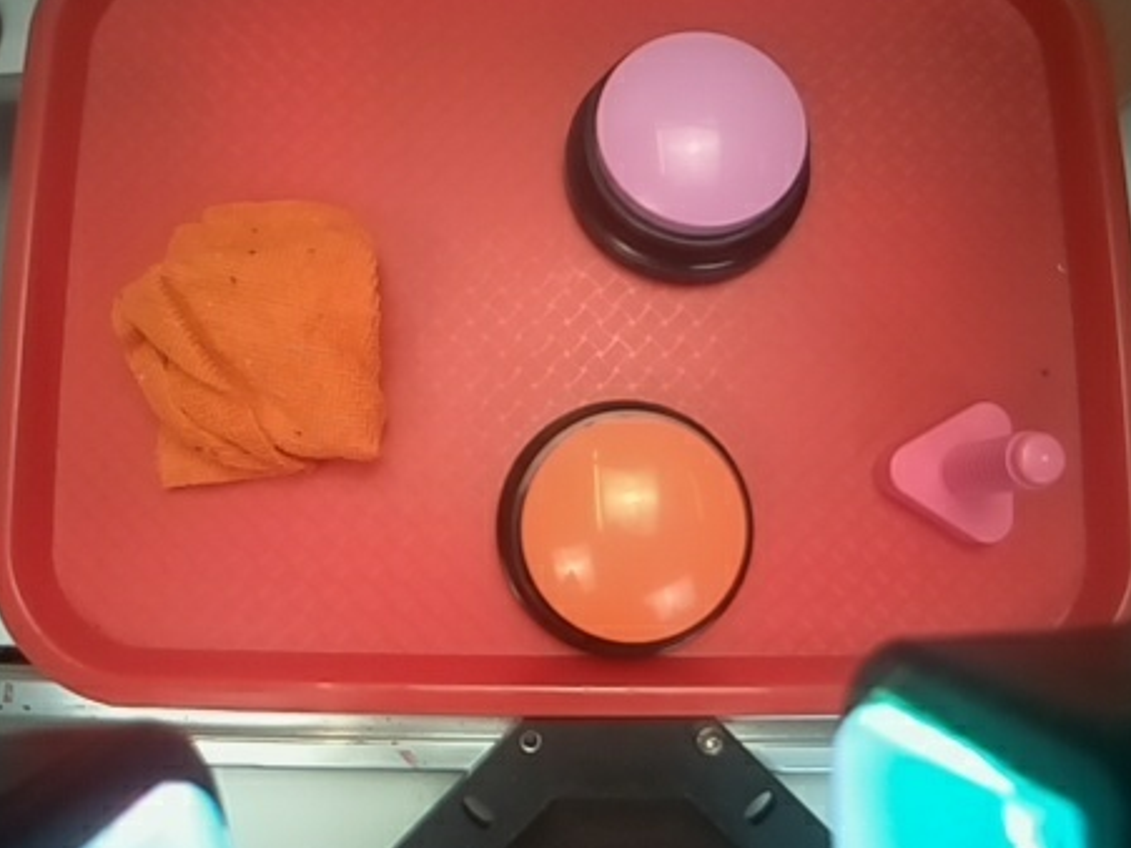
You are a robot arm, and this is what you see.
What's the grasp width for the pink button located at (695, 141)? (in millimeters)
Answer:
Something like 70 millimeters.
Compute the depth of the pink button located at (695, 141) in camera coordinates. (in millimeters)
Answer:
It's 268 millimeters away.
